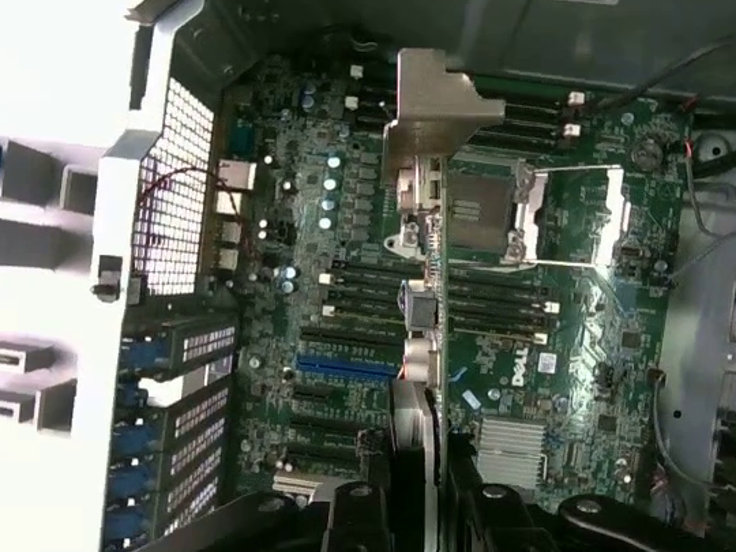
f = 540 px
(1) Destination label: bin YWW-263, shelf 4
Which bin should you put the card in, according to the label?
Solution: YWW-263
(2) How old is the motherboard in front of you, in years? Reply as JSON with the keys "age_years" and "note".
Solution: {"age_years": null, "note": "The motherboard's age can't be told from the photo."}
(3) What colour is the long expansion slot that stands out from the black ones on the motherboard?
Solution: Blue
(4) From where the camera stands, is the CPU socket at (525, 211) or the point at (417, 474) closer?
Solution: Of the CPU socket at (525, 211) and the point at (417, 474), the shallower in depth is the point at (417, 474).
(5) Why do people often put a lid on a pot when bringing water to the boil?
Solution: A lid traps heat and steam, so the water boils sooner and less energy is used.
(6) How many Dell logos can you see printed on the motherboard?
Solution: One
